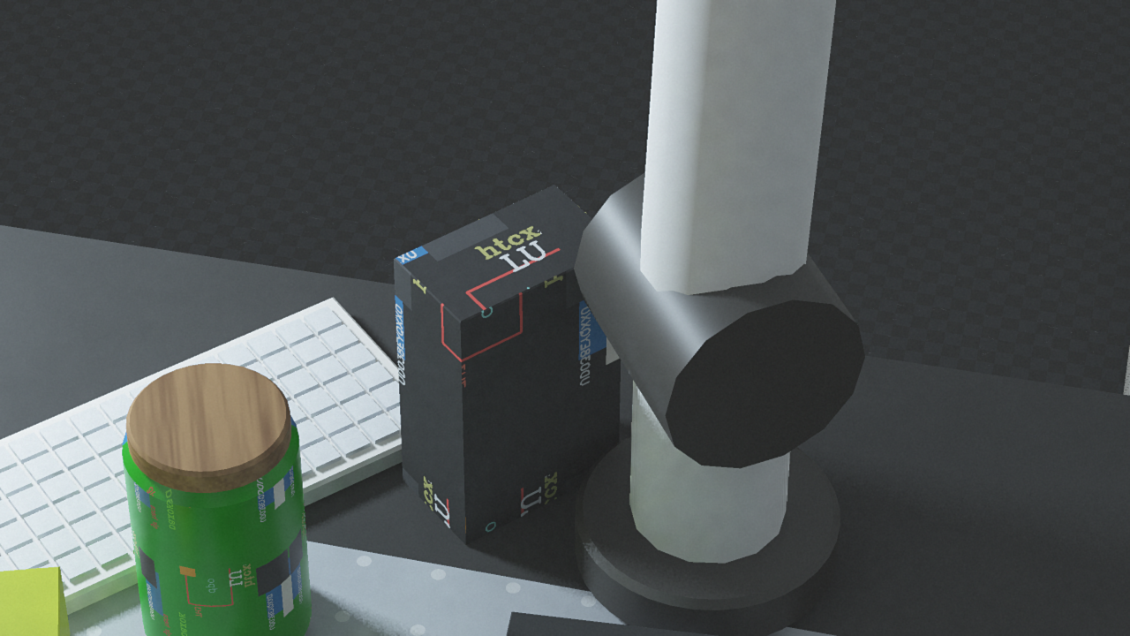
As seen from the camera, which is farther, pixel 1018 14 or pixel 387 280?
pixel 1018 14

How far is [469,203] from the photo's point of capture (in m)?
3.38

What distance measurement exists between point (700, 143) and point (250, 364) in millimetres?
422

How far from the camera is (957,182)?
134.16 inches

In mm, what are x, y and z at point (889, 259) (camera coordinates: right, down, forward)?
(335, -61, 3316)

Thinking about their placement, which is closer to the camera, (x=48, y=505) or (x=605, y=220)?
(x=605, y=220)

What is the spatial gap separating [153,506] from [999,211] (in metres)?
1.90

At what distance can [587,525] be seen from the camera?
5.626 feet

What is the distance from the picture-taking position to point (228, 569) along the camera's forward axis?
1.62 m

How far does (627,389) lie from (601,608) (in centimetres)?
17.0

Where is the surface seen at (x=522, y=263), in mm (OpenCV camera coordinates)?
(-22, -28, 1675)

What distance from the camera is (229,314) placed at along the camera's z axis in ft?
6.20

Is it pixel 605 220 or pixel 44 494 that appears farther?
pixel 44 494

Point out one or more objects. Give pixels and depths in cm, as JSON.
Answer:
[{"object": "jar", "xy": [217, 505], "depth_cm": 158.9}]

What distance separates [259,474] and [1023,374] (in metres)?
1.71

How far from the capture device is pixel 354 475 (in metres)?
1.78

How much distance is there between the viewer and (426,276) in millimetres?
1667

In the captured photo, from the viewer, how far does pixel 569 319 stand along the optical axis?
5.559ft
